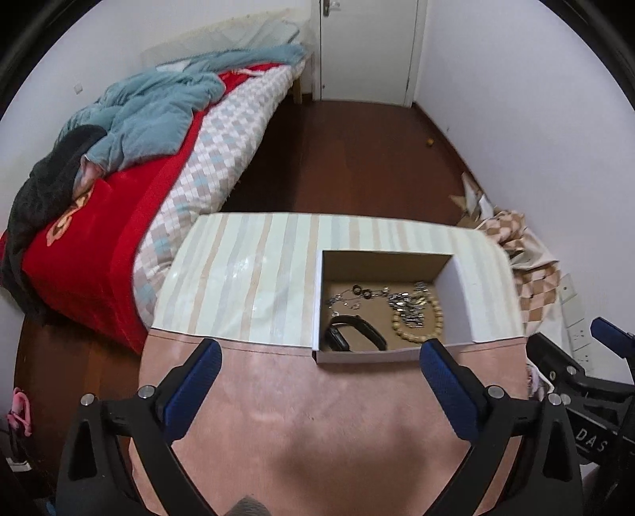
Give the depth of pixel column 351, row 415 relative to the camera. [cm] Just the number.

24.3

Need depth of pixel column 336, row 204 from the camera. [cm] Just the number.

105.5

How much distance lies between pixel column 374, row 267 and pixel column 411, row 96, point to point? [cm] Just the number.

226.9

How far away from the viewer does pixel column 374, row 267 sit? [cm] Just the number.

30.6

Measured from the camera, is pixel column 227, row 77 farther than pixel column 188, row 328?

Yes

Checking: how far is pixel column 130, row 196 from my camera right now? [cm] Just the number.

36.9

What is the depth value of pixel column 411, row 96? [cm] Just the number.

171.7

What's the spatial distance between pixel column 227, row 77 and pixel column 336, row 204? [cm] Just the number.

94.5

